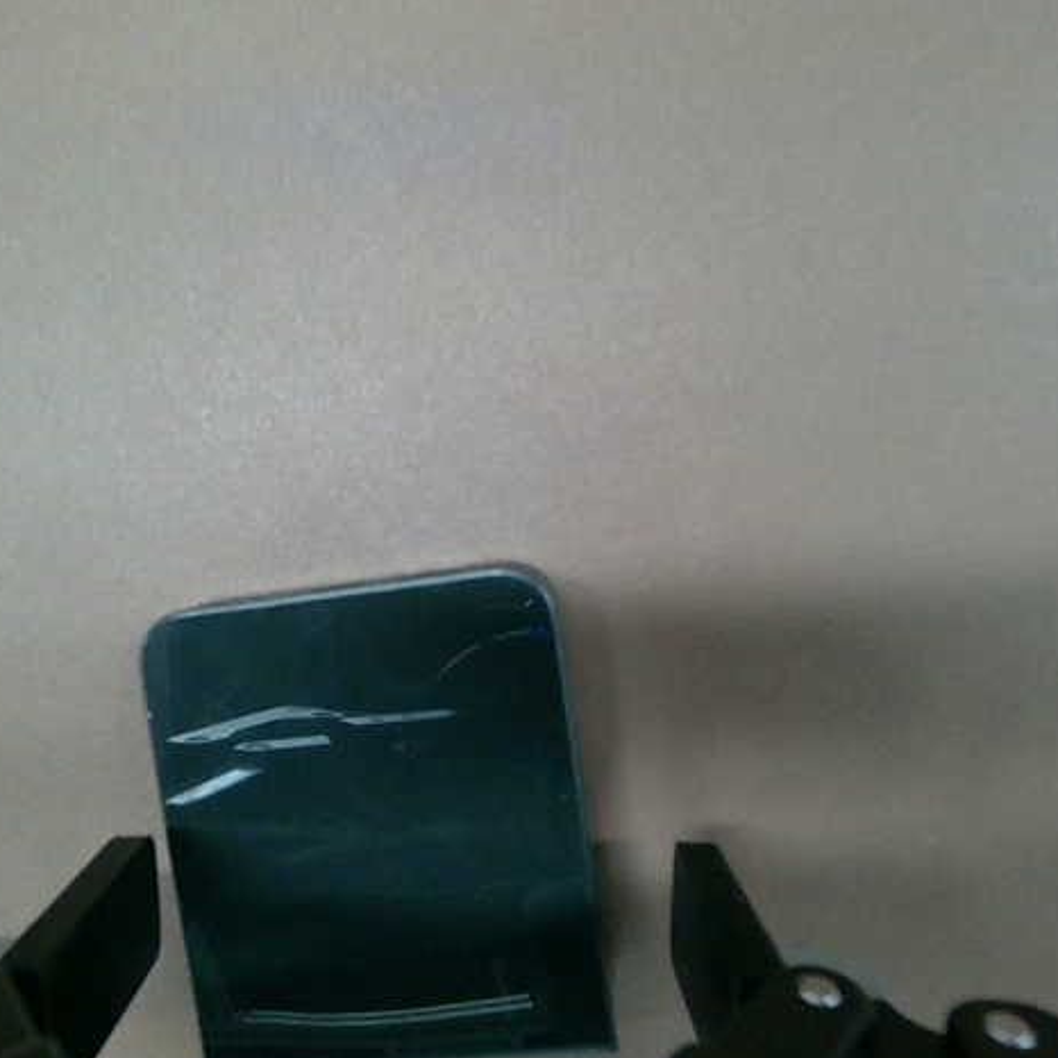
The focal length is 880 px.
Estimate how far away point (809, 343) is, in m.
0.153
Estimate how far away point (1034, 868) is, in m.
0.150
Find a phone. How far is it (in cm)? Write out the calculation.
Pixel: (366, 743)
Endpoints: (170, 858), (580, 801)
Span in pixels = √((580 − 170)² + (858 − 801)²) = 414 px
Real span ≈ 7.2 cm
Distance = focal length × real span / span in pixels = 880 × 7.2 / 414 = 15.3 cm
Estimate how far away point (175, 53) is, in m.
0.163
